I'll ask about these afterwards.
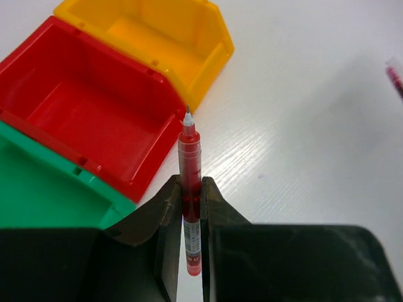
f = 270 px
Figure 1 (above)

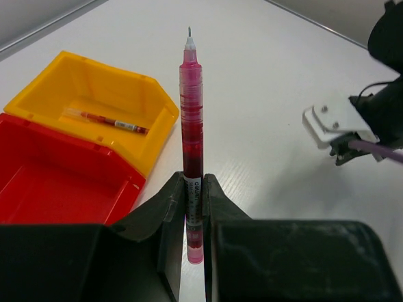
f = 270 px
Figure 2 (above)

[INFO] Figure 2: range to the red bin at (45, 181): 34.6 centimetres
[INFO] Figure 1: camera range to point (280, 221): 32.8 centimetres
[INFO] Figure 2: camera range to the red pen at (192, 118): 11.4 centimetres
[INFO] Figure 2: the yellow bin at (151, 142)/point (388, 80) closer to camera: the yellow bin at (151, 142)
